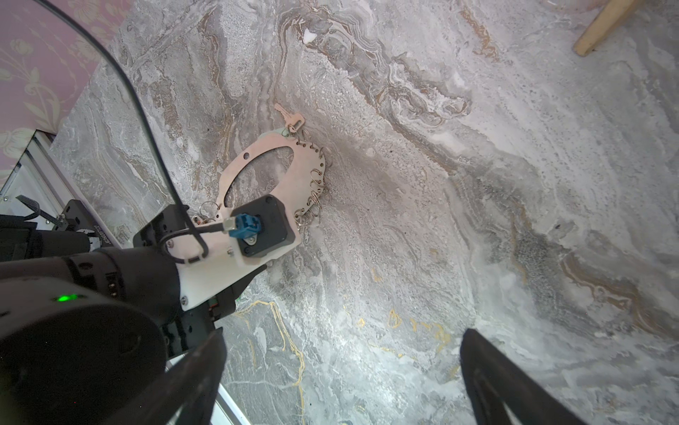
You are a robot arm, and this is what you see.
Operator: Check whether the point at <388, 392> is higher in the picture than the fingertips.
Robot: no
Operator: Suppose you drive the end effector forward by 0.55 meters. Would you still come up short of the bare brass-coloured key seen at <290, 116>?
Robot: no
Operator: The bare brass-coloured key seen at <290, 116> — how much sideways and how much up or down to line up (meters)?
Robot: left: 0.062 meters, up: 0.047 meters
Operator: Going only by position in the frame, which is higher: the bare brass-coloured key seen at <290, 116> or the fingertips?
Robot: the bare brass-coloured key seen at <290, 116>
